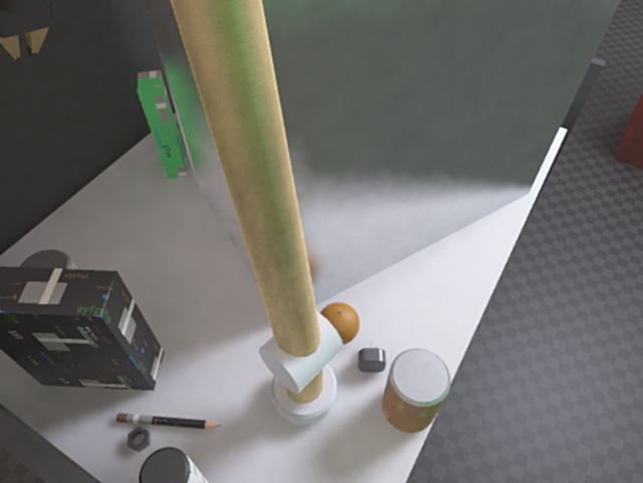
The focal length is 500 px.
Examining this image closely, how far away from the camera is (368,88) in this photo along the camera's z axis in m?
0.513

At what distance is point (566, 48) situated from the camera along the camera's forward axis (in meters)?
0.659

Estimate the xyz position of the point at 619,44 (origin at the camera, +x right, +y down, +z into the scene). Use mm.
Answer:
(1417, -934, 2375)

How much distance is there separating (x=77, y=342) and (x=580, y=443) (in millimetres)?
1222

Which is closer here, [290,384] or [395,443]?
[290,384]

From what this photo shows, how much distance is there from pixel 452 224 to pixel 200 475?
546 mm

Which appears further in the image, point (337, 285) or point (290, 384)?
point (337, 285)

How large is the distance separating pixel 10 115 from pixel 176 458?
1.950 feet

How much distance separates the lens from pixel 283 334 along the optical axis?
1.711 ft

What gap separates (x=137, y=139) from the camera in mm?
1034

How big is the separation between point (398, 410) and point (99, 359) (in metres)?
0.380

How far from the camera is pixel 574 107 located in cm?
107.7

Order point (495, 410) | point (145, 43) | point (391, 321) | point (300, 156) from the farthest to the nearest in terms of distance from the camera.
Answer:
1. point (495, 410)
2. point (145, 43)
3. point (391, 321)
4. point (300, 156)

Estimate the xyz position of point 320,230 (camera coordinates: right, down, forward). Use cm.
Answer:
(-0.1, -1.4, 65.0)

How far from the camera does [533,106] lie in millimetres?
719

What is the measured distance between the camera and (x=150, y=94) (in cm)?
81.4

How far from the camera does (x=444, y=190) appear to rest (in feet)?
2.469
